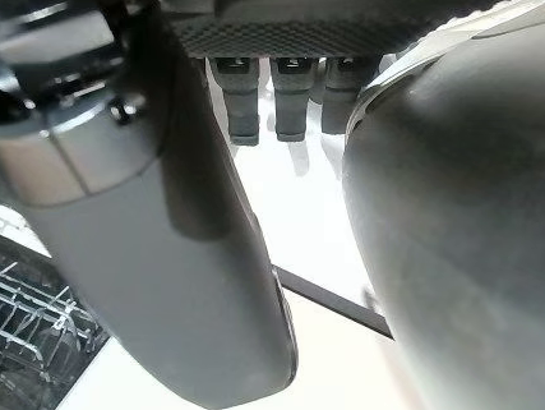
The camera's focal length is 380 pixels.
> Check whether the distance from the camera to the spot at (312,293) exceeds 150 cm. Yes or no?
no
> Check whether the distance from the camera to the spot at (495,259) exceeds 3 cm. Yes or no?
yes
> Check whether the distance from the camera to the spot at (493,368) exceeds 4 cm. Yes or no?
yes
